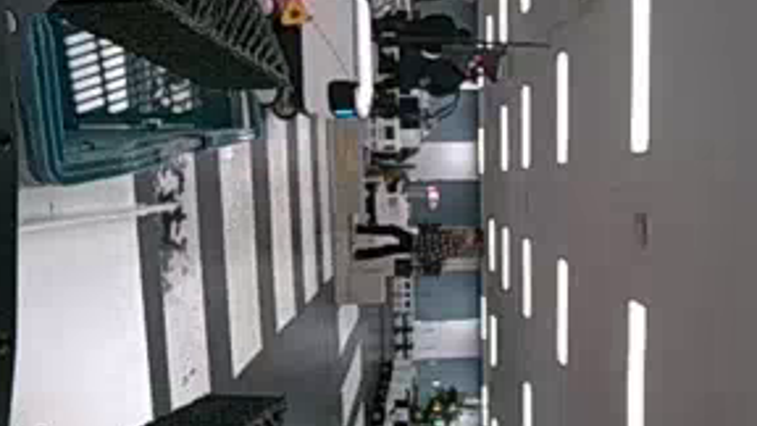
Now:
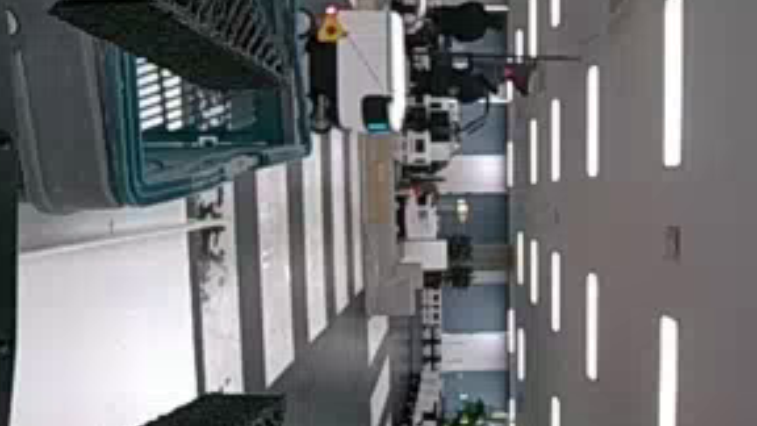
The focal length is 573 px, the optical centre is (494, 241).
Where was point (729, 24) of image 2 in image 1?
[694, 13]
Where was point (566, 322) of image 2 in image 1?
[537, 309]
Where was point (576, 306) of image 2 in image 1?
[547, 293]
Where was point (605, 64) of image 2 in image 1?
[574, 51]
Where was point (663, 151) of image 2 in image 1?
[630, 137]
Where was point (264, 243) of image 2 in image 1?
[228, 232]
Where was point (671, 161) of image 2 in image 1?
[638, 148]
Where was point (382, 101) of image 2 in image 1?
[349, 86]
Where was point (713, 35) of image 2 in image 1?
[679, 23]
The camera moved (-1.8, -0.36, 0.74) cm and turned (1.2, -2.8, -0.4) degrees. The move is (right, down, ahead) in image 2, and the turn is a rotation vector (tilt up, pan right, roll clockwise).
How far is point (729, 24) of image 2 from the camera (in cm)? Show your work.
Same point in image 1: (694, 13)
Lens distortion: small
Without the rotation = (694, 13) rotated by (-1.2, 2.8, 0.4) degrees = (726, 24)
Shift in x = 726 − 729 = -3 px, too small to triangulate
Depth ≈ 340.3 cm
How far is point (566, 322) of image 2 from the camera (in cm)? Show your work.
Same point in image 1: (537, 309)
Lens distortion: small
Without the rotation = (537, 309) rotated by (-1.2, 2.8, 0.4) degrees = (565, 322)
Shift in x = 565 − 566 = -1 px, too small to triangulate
Depth ≈ 813.4 cm
